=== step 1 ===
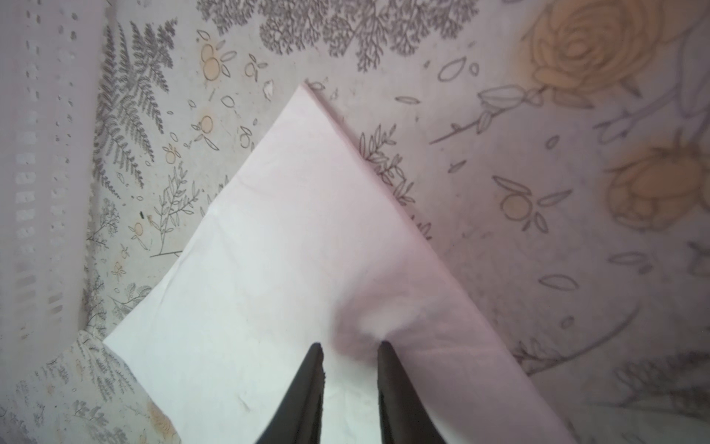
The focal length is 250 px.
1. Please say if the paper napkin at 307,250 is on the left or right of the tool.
Left.
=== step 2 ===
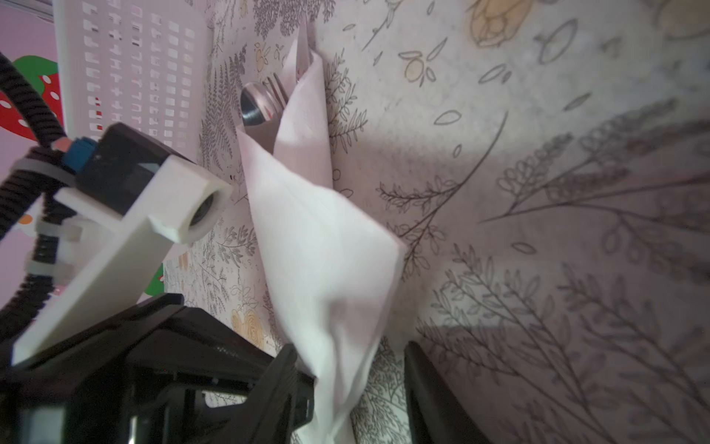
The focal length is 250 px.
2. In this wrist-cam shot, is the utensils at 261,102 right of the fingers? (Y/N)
N.
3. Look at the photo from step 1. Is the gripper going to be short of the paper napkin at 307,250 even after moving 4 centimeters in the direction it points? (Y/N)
N.
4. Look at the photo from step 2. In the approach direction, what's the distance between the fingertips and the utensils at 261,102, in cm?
8.9 centimeters.
